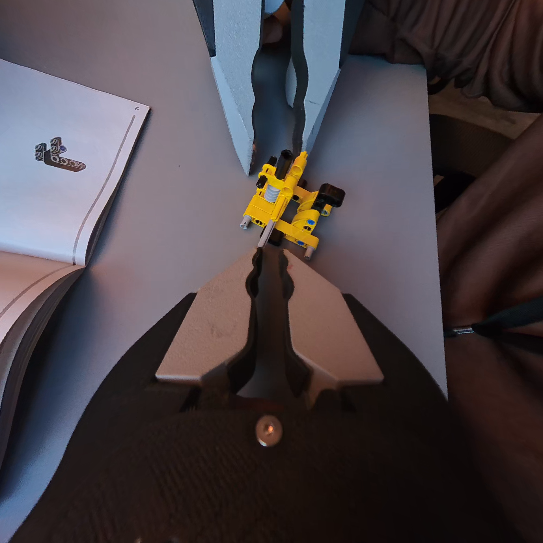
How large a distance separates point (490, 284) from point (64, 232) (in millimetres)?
324

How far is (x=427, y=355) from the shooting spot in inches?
6.60

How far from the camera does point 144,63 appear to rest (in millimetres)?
171

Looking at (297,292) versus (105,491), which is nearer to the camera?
(105,491)

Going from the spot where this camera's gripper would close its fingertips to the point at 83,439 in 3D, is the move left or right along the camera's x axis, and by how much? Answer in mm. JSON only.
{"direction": "left", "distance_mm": 42}

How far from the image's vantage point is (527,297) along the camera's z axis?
181mm

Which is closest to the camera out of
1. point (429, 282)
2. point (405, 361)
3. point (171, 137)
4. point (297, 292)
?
point (405, 361)

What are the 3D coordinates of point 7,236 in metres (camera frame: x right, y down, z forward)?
(-0.140, -0.019, 0.121)

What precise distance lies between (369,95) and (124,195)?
24.1 cm

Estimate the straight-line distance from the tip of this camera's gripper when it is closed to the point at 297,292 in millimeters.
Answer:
63

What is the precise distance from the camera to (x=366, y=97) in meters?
0.22

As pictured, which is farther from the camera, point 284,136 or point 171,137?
point 284,136

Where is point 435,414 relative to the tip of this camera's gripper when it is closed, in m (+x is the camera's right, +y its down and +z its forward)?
(0.041, 0.050, -0.096)

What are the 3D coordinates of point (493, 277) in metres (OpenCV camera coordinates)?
(0.200, 0.005, 0.205)

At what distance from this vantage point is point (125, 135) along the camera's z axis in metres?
0.15

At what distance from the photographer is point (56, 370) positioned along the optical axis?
0.375 feet

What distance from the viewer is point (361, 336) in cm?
7.6

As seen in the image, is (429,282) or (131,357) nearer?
(131,357)

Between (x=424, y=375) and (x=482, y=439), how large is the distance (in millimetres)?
205

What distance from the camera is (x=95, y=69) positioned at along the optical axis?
0.16 meters

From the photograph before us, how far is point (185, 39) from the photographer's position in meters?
0.19

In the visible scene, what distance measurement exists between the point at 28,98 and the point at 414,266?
290mm

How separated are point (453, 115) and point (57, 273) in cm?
192.6

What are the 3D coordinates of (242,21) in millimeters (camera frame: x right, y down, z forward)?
(-15, -129, 118)

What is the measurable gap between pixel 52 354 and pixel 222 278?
98 mm

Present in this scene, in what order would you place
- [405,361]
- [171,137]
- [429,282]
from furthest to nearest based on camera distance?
[429,282] → [171,137] → [405,361]

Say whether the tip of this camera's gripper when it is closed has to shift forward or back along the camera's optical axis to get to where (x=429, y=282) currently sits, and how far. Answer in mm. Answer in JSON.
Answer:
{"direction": "forward", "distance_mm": 33}
